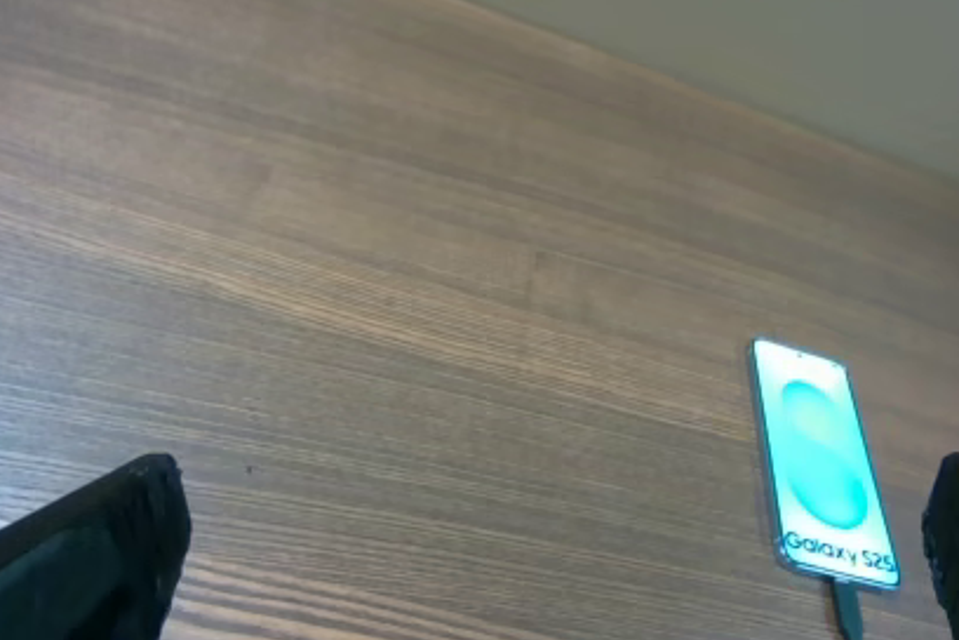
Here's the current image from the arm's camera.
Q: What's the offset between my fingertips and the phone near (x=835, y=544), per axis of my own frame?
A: 14.0 cm to the right, 24.6 cm down, 20.7 cm forward.
